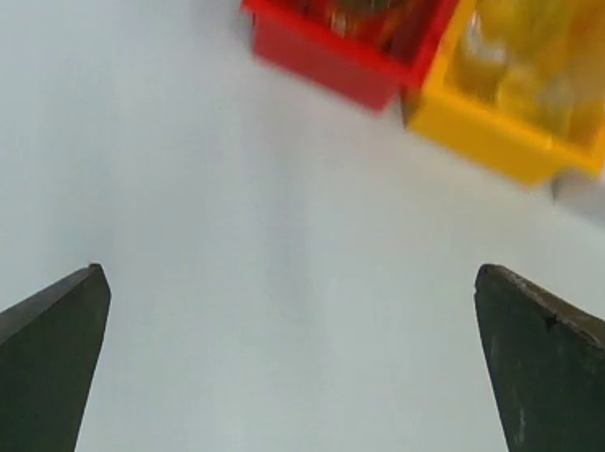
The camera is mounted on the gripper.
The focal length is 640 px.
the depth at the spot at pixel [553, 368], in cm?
10.5 centimeters
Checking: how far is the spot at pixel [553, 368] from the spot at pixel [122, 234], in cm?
34.3 centimeters
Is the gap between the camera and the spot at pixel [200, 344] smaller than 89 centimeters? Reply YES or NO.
YES
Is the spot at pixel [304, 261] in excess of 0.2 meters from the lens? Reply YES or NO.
YES
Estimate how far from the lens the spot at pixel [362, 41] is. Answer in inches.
15.2 inches
